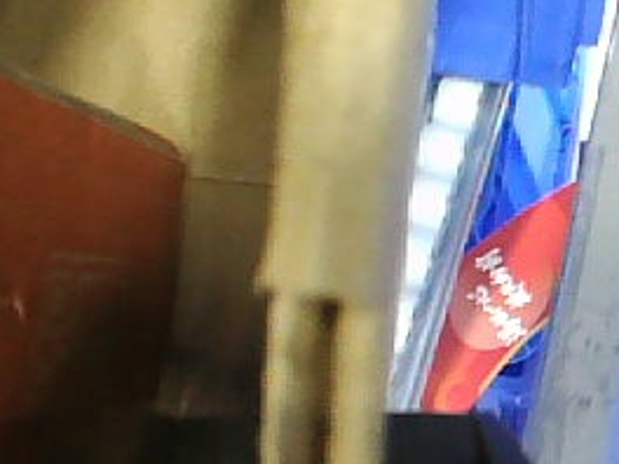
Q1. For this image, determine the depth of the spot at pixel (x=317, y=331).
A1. 0.083 metres

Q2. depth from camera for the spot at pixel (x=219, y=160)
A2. 0.258 metres

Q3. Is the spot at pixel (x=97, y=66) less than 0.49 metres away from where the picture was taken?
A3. yes

